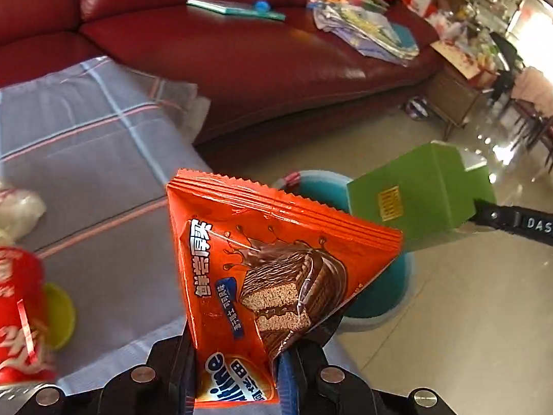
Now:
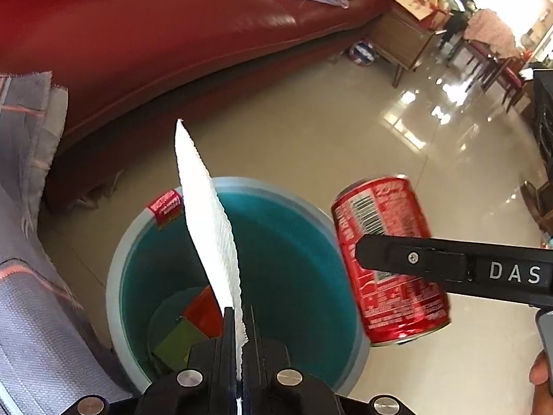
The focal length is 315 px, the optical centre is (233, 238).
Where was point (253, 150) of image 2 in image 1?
hidden
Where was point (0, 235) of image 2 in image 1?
[203, 164]
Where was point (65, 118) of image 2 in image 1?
[204, 121]
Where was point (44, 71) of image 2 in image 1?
[190, 82]
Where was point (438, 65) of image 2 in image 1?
[488, 125]
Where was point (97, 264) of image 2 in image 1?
hidden
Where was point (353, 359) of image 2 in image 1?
[404, 291]
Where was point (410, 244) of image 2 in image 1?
moved
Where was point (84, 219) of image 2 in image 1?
hidden
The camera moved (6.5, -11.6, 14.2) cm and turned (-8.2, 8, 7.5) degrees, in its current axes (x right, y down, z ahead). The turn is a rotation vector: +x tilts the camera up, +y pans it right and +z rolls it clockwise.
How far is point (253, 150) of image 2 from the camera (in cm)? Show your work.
Same point in image 1: hidden, so can't triangulate
Estimated depth ≈ 91.7 cm
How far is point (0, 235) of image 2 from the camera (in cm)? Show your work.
Same point in image 1: (203, 164)
Lens distortion: too large to triangulate
Estimated depth ≈ 16.8 cm
